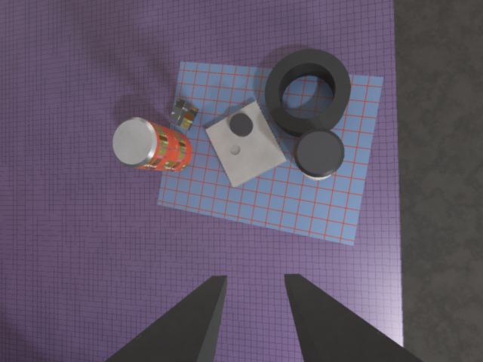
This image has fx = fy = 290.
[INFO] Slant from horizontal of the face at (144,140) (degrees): 0 deg
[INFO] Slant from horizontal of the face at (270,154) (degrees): 0 deg
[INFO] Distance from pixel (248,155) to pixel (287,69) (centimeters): 13.3 centimeters
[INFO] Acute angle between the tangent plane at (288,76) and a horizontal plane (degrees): 89 deg
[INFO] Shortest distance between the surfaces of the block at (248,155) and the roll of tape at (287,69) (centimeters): 1.0 centimeters
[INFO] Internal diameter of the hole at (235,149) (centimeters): 1.6 centimeters
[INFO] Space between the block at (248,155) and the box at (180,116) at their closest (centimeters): 3.3 centimeters
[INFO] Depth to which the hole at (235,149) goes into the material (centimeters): 0.4 centimeters
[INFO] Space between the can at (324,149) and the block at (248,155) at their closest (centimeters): 1.8 centimeters
